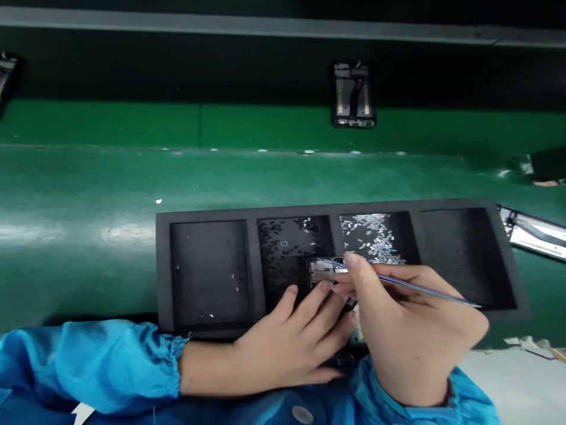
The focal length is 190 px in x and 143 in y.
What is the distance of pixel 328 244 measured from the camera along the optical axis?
1.021 feet

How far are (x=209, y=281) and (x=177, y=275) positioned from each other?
4.7 centimetres

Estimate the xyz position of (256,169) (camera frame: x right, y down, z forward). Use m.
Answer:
(-0.042, -0.090, 0.304)

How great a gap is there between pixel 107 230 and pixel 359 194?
40.0 centimetres

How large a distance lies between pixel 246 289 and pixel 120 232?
0.699 feet

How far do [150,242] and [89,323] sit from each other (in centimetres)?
14.9

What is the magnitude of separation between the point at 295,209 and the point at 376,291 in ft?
0.474

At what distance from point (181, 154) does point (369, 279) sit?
0.316m

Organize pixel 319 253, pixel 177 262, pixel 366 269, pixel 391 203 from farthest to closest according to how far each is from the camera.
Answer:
pixel 391 203, pixel 319 253, pixel 177 262, pixel 366 269

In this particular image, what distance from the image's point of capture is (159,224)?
21.2cm

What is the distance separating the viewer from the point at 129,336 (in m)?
0.159

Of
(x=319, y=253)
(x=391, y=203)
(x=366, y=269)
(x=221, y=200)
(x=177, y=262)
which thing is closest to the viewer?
(x=366, y=269)

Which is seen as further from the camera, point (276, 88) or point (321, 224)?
point (276, 88)

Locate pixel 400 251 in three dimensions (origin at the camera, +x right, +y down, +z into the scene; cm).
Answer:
(16.7, 7.9, 35.4)

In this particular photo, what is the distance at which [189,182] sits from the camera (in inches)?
10.32

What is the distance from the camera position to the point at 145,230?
0.229m

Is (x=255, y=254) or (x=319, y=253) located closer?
(x=255, y=254)

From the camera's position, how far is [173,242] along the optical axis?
0.231 metres

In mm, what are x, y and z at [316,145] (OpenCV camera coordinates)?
(52, -152, 360)

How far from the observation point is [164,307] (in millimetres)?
199

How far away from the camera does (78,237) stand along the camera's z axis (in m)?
0.194

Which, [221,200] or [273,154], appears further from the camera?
[273,154]

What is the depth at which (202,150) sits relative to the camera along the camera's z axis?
0.284 metres
